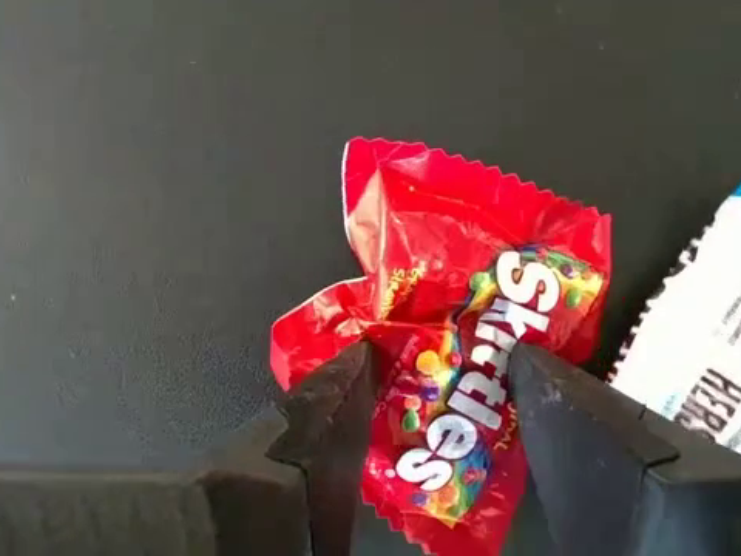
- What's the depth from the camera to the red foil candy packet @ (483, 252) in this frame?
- Its depth is about 9.6 cm.
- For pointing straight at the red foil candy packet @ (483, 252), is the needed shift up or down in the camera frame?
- Direction: up.
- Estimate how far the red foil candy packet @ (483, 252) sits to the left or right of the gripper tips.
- I'd say 0.5 cm right.
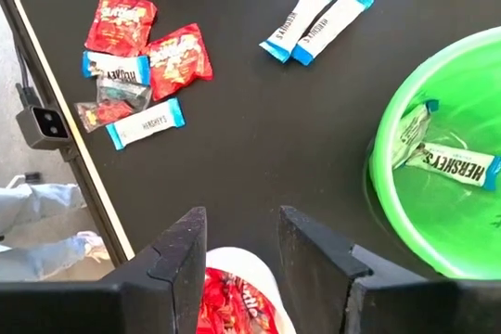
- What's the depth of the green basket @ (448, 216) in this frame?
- Its depth is about 29.3 cm.
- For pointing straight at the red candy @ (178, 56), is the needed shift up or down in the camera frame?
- Direction: up.
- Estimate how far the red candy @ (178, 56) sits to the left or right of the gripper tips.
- I'd say 5.8 cm left.
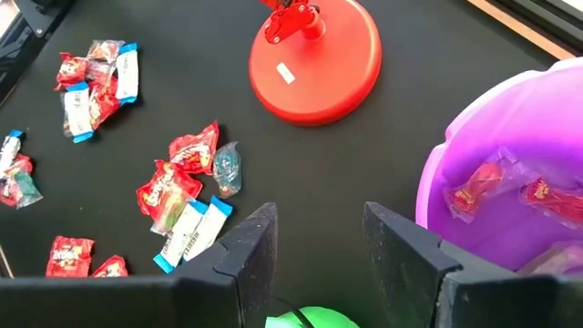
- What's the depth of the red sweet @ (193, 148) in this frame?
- Its depth is about 35.9 cm.
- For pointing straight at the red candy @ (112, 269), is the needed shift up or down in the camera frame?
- Direction: down.
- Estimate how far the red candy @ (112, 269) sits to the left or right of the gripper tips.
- I'd say 25.9 cm left.
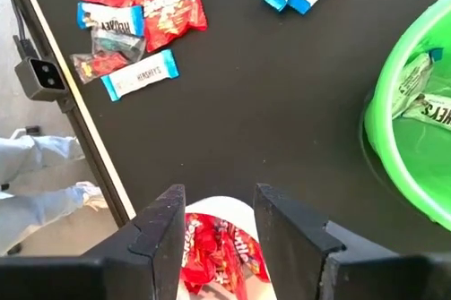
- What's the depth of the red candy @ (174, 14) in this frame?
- Its depth is about 33.5 cm.
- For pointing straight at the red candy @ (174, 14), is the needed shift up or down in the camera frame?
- Direction: up.
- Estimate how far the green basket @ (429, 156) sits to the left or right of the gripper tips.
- I'd say 22.2 cm right.
